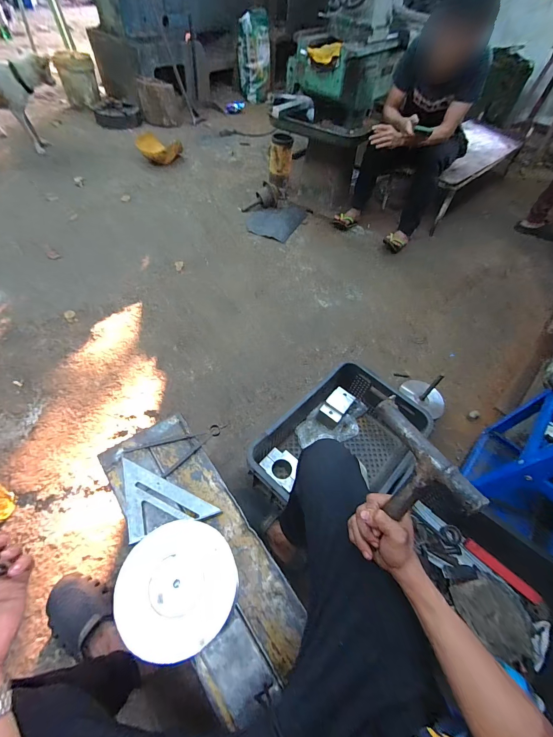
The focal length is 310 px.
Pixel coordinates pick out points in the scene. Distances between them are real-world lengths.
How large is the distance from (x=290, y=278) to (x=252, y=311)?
31.7 cm

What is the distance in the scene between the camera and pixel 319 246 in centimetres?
174.6

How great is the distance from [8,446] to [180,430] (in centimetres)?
68.1

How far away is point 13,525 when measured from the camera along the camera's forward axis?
0.851 m

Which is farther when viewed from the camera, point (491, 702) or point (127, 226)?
point (127, 226)

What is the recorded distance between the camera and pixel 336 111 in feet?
5.216

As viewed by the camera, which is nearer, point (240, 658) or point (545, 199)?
point (240, 658)

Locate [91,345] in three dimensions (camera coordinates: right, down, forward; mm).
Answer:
(-734, -92, 1244)

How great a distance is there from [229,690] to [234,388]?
815 millimetres

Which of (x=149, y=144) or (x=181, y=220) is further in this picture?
(x=149, y=144)

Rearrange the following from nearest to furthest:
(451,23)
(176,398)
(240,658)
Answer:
(240,658)
(176,398)
(451,23)

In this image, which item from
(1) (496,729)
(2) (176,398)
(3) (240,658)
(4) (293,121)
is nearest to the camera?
(1) (496,729)

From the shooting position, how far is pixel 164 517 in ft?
2.052

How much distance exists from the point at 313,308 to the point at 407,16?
174.7 cm

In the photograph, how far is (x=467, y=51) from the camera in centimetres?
132.3

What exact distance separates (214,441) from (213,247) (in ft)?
3.529

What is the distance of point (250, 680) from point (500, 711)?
0.358m

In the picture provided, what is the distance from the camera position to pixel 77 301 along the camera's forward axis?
1.356 metres

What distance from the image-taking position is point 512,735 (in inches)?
12.71

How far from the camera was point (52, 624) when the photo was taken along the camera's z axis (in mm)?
707

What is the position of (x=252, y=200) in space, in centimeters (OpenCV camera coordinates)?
(-14.5, -102.2, 191.5)

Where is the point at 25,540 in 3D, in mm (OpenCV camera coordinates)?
(-678, 465, 837)

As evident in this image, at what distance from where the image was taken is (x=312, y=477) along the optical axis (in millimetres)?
508
